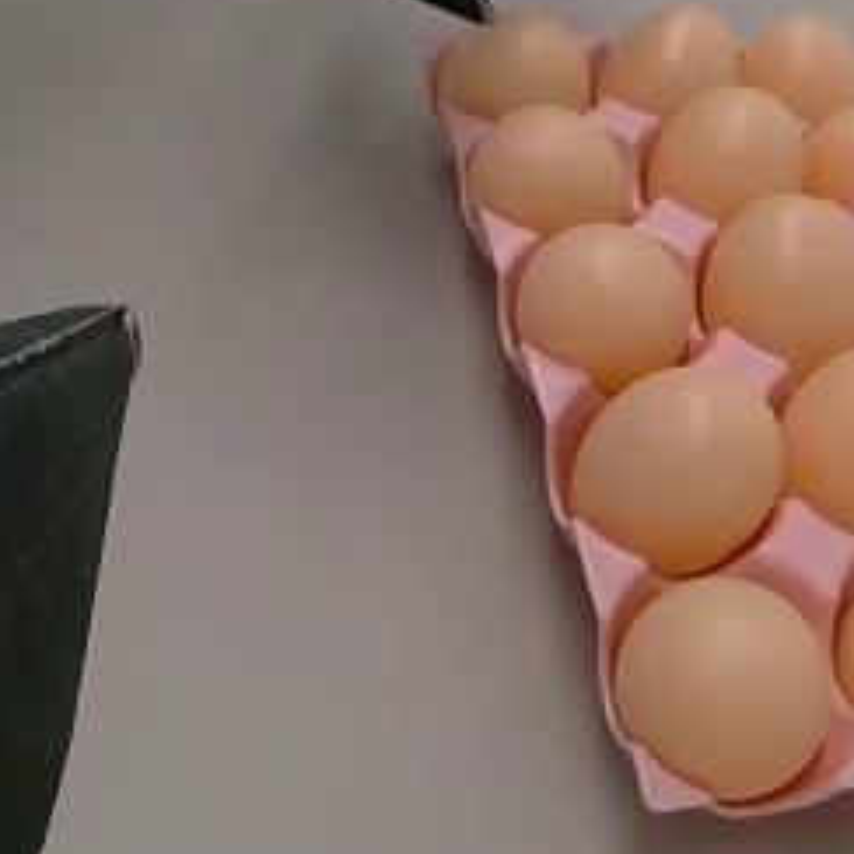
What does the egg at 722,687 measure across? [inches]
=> 1.5 inches
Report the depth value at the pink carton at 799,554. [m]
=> 0.272 metres
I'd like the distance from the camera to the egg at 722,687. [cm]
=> 23.9 centimetres
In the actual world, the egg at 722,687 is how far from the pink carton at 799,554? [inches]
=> 1.7 inches
